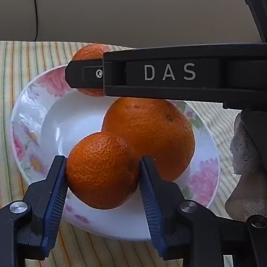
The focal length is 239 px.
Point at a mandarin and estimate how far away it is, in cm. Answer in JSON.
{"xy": [103, 171], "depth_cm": 9.8}
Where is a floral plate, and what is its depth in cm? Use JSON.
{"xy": [31, 115], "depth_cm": 18.0}
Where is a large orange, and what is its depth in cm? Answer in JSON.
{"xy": [149, 136], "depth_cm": 15.3}
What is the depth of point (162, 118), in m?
0.16
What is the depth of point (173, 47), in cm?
7.7
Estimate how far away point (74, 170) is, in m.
0.10
